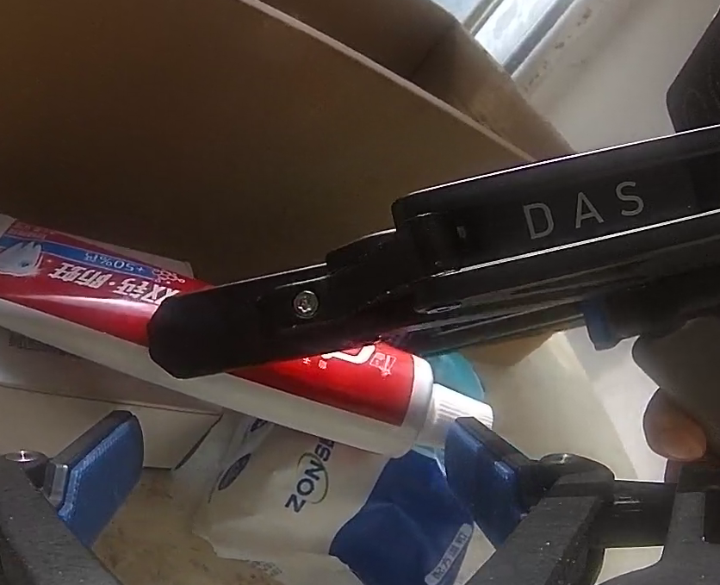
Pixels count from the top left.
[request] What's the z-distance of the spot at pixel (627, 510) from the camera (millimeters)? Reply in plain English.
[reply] In this image, the depth of the spot at pixel (627, 510) is roughly 90 mm.
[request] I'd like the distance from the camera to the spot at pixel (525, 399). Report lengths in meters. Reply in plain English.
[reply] Measured from the camera, the spot at pixel (525, 399) is 0.405 m away.
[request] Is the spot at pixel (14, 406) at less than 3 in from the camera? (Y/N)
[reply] N
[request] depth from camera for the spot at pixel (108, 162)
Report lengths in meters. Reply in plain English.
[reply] From the lens, the spot at pixel (108, 162) is about 0.200 m away.
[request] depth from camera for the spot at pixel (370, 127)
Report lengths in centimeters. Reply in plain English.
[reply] The spot at pixel (370, 127) lies at roughly 21.8 cm from the camera.
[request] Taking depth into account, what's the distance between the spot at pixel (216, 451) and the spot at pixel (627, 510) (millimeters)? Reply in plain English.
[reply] The spot at pixel (627, 510) lies at a distance from the spot at pixel (216, 451) of about 133 mm.
